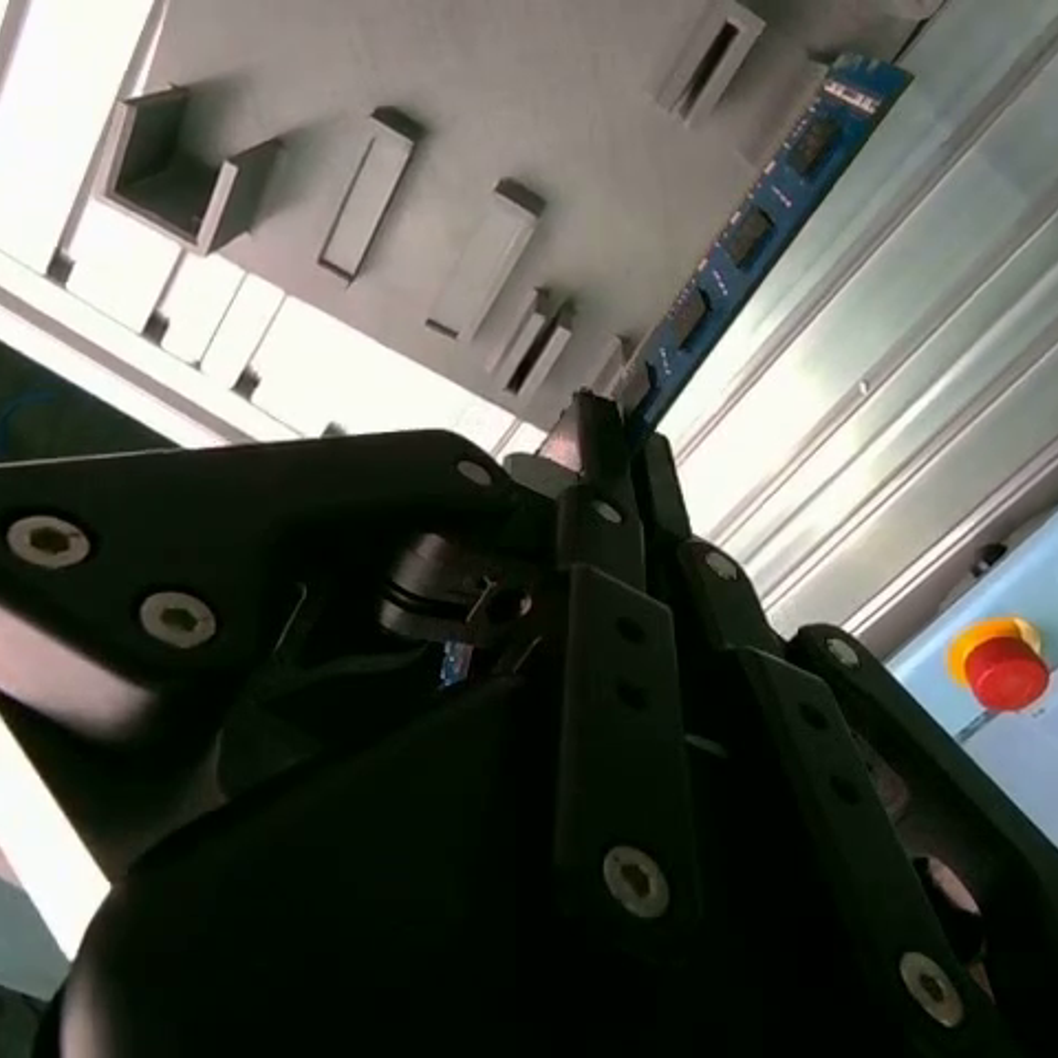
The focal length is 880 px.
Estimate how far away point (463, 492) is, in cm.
11.5
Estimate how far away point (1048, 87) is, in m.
0.279
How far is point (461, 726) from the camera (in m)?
0.083
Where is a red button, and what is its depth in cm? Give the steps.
Position in the image: (1008, 677)
Opposite edges: (989, 639), (1023, 708)
Span in pixels = √((1023 − 989)² + (708 − 639)²) = 77 px
True span ≈ 3.0 cm
Distance = focal length × true span ÷ span in pixels = 880 × 3.0 ÷ 77 = 34.3 cm
